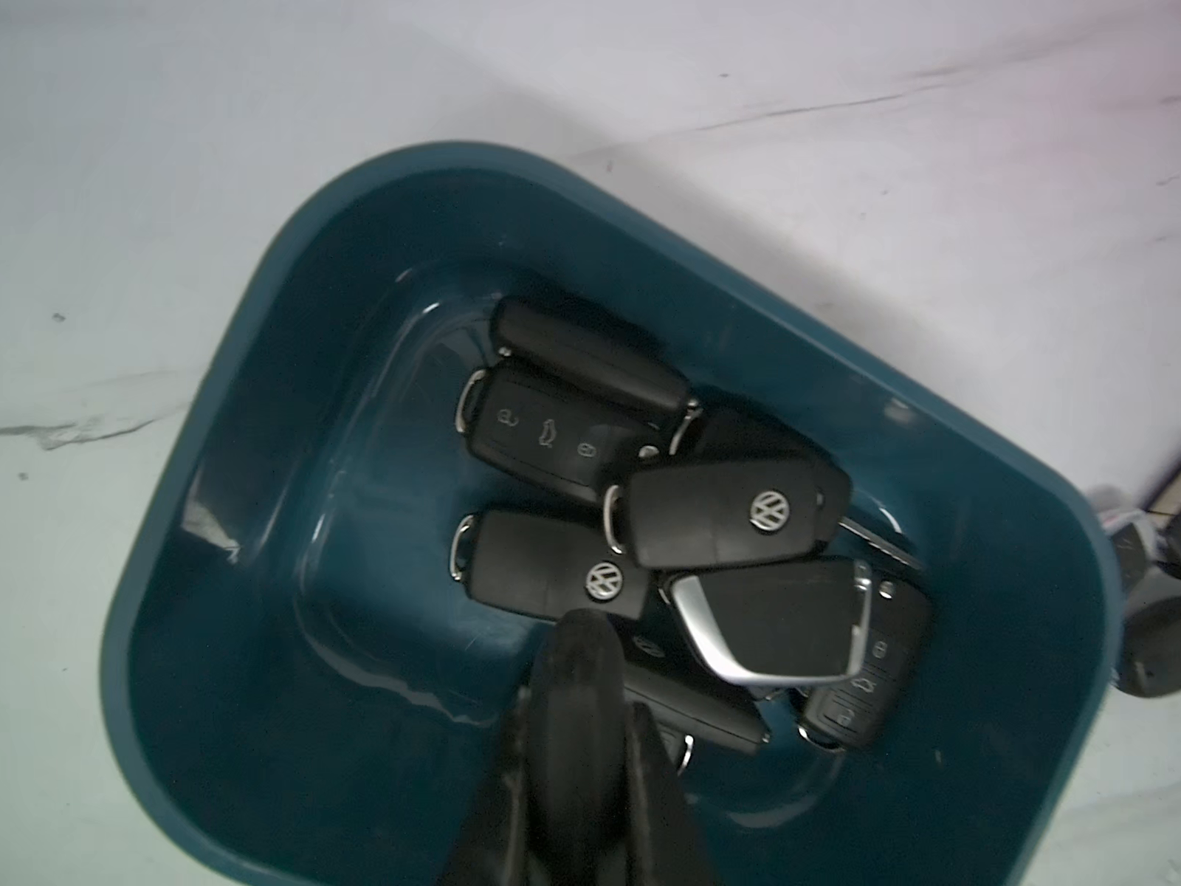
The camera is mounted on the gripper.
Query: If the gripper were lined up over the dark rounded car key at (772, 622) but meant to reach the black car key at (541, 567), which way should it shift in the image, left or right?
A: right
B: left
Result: B
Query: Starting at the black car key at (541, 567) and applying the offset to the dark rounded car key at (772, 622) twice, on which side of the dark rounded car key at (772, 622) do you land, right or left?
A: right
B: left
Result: A
